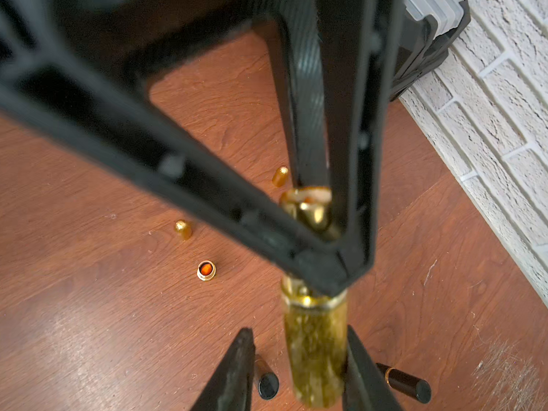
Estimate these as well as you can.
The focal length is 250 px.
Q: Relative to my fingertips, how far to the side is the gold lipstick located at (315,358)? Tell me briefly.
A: From here, 0.005 m right.
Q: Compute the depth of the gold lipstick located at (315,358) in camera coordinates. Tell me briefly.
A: The camera is 0.073 m from the gold lipstick located at (315,358).
